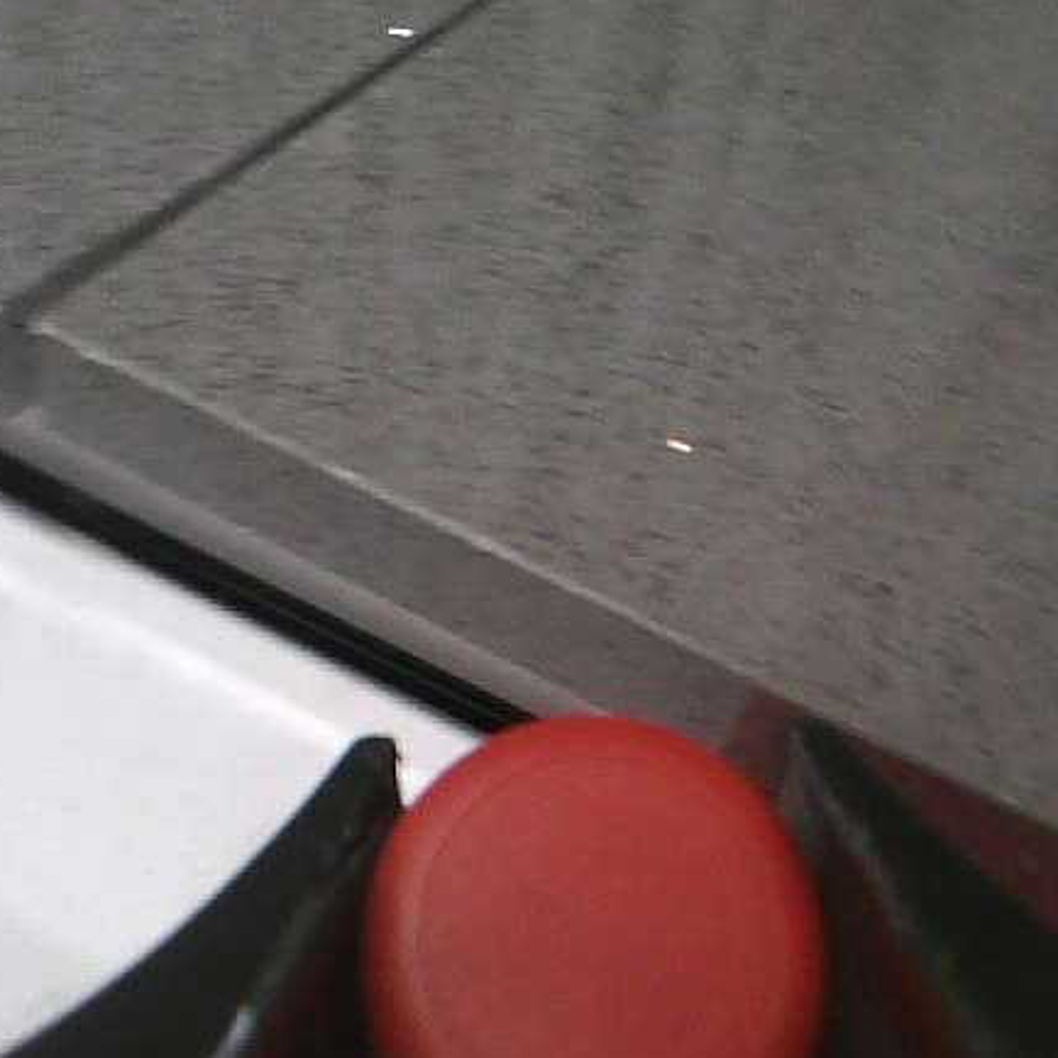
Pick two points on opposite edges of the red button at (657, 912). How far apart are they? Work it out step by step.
True size ≈ 3.4 cm
Edge pixels: (370, 912), (819, 912)
Apparent size = 819 − 370 = 449 px
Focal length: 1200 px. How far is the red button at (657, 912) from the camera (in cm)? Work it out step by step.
Distance = focal length × true size ÷ apparent size = 1200 × 3.4 ÷ 449 = 9.1 cm
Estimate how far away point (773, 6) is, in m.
0.533
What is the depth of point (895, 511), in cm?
33.1
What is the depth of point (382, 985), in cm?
8.7
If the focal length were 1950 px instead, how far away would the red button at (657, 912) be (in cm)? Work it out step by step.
Distance = focal length × true size ÷ apparent size = 1950 × 3.4 ÷ 449 = 14.8 cm
